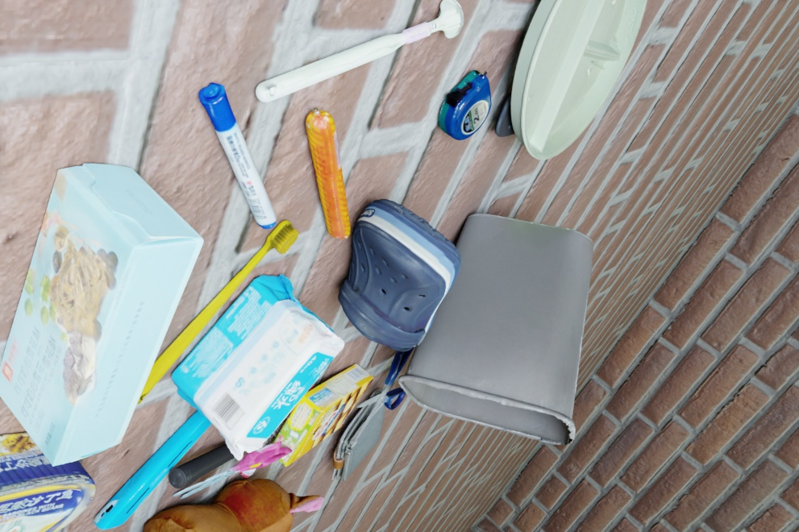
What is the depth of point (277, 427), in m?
0.834
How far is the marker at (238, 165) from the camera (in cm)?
50.0
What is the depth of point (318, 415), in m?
0.852
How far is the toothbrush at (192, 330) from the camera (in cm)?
59.2
